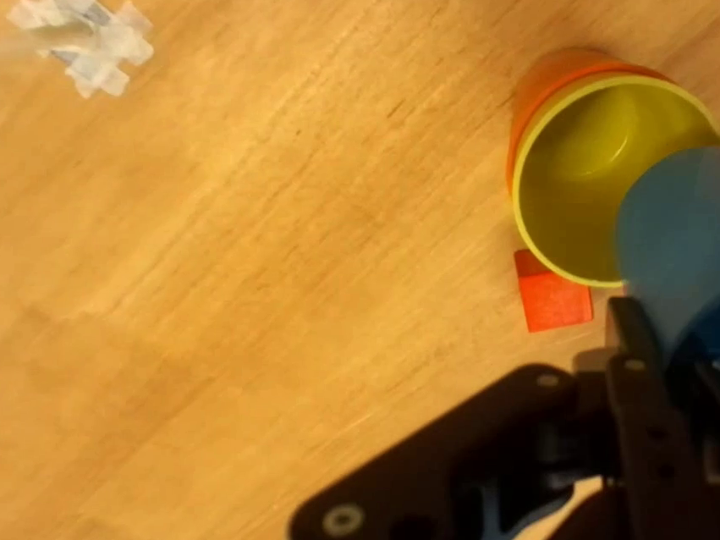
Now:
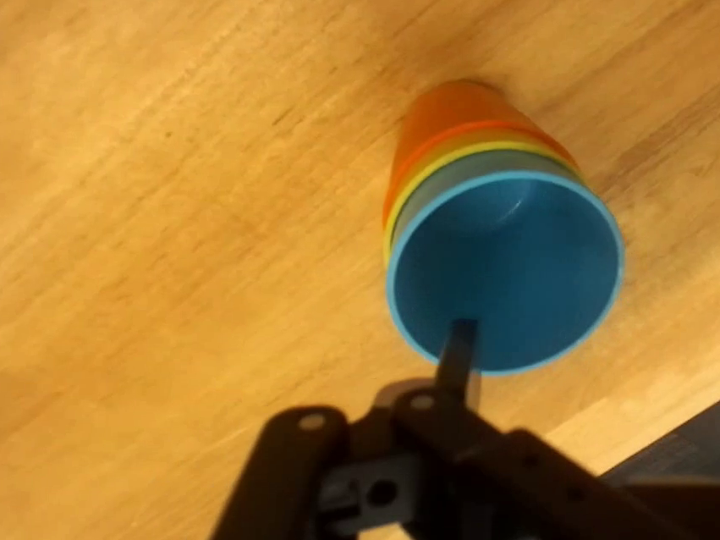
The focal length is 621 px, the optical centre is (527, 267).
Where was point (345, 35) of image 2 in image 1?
[450, 26]
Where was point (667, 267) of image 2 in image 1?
out of view
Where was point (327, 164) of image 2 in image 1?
[437, 152]
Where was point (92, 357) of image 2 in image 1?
[237, 344]
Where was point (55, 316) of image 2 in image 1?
[207, 305]
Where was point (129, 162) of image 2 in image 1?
[266, 160]
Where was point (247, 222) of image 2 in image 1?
[367, 212]
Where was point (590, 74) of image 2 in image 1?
[687, 45]
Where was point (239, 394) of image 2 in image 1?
[363, 380]
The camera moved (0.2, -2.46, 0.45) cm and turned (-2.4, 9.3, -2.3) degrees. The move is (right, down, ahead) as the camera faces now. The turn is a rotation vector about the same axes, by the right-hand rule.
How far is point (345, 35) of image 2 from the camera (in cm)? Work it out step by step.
In image 1: (450, 26)
Lens distortion: small
Without the rotation = (450, 26) rotated by (2.4, -9.3, 2.3) degrees = (353, -18)
Disparity in y = -18 - 35 = -53 px
Pixels from centre = -18 - 267 = -285 px
Depth = (focal length · move down - pixels from centre · move ahead) / disparity = (621 · (-2.46) - (-285) · 0.45) / (-53) = (-1527.66 - (-128.25)) / (-53) = -1399.41 / (-53) = 26.4 cm
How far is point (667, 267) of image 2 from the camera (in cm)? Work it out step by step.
In image 1: out of view, so can't triangulate
Estimated depth ≈ 37.5 cm
